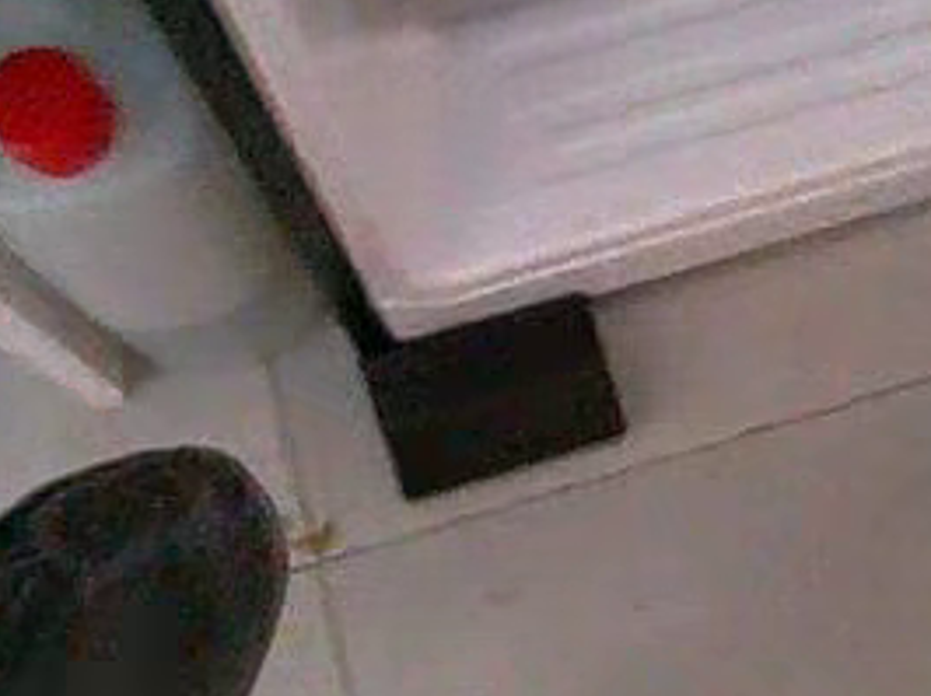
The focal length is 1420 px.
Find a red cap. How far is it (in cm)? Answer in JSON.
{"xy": [47, 110], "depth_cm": 48.2}
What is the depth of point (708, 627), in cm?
69.9
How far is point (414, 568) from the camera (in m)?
0.713
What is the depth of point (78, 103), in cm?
48.6
